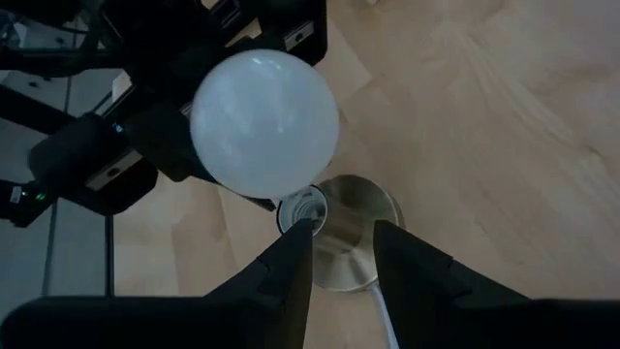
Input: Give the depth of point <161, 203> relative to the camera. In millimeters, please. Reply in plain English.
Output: From the viewpoint of this photo, point <161, 203> is 426 millimeters away.
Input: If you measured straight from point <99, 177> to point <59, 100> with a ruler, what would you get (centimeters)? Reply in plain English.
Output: The Euclidean distance from point <99, 177> to point <59, 100> measures 395.4 centimeters.
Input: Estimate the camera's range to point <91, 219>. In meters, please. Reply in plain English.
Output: The range from the camera to point <91, 219> is 2.095 meters.
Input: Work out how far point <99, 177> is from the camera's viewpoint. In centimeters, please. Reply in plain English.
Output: From the viewpoint of this photo, point <99, 177> is 16.9 centimeters away.
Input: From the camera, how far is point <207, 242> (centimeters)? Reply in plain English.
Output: In camera coordinates, point <207, 242> has a depth of 35.6 centimeters.
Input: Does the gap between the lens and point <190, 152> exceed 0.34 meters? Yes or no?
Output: No
